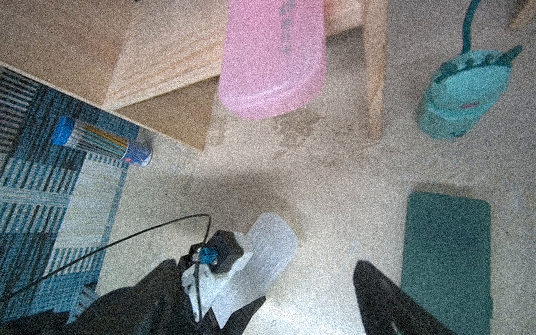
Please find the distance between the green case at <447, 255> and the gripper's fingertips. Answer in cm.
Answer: 23.8 cm.
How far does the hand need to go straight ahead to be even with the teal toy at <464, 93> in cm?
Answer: 13.3 cm.
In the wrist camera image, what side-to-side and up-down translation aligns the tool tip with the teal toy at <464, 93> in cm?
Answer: 19.3 cm to the right; 6.5 cm up.
